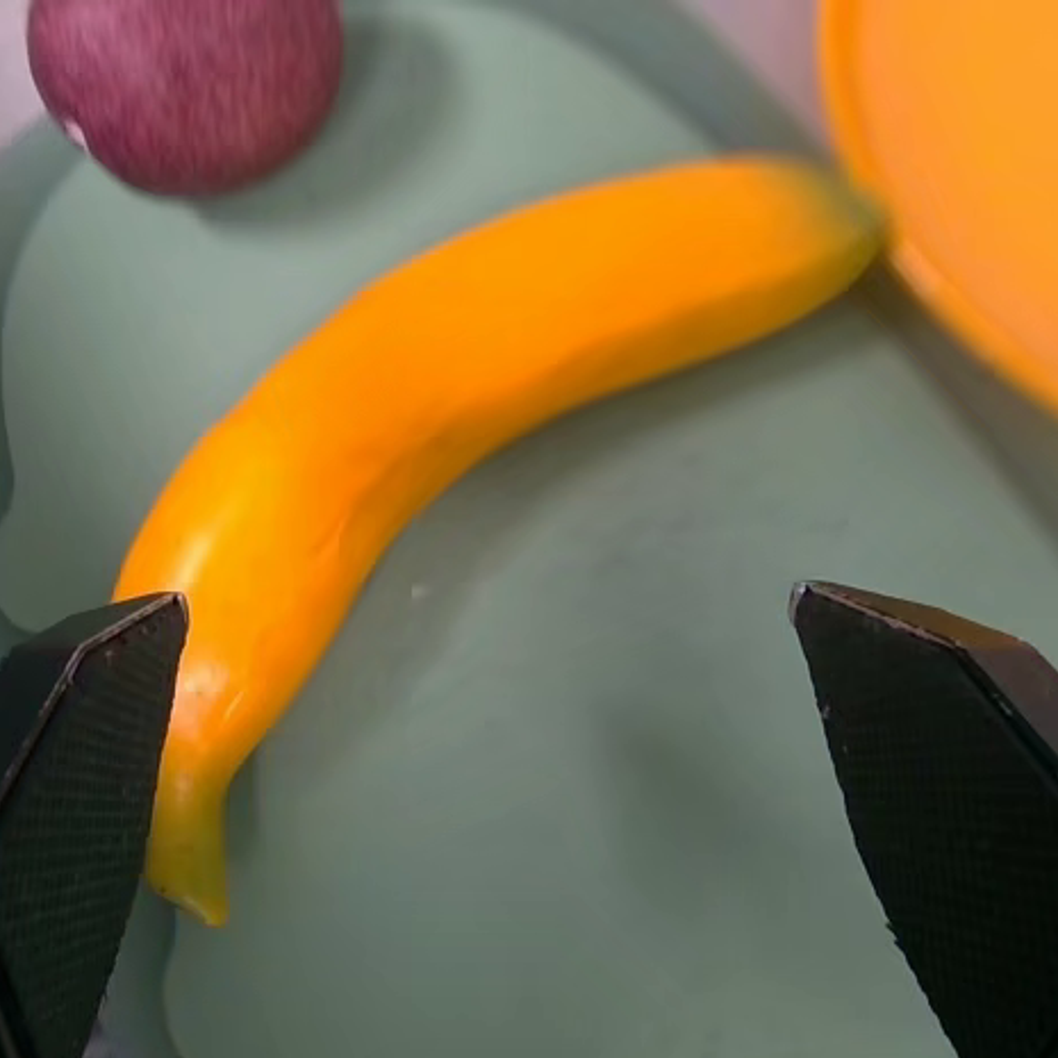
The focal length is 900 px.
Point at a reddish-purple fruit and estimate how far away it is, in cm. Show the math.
Position in the image: (192, 96)
Opposite edges: (42, 97), (333, 97)
Size in pixels = 333 − 42 = 291 px
Actual size ≈ 6.0 cm
Distance from the camera = focal length × actual size / size in pixels = 900 × 6.0 / 291 = 18.6 cm
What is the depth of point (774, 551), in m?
0.18
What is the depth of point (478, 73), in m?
0.21
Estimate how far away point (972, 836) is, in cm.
7.0
